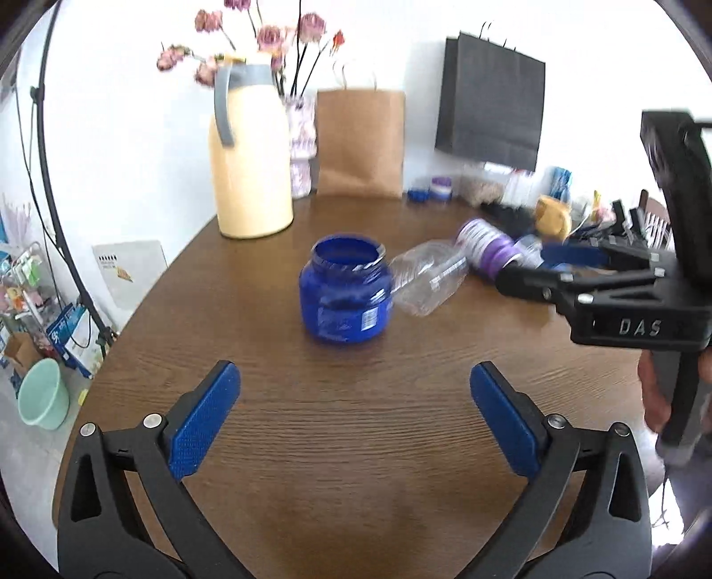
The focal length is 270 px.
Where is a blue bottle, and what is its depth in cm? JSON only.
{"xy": [345, 282], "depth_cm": 22.1}
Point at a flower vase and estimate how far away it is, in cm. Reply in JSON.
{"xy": [300, 107], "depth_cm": 47.1}
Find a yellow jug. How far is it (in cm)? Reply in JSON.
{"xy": [248, 129], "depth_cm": 33.1}
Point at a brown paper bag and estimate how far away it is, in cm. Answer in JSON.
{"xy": [359, 125], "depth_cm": 54.1}
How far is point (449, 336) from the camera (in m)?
0.267
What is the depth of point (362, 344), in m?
0.255
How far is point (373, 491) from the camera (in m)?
0.144
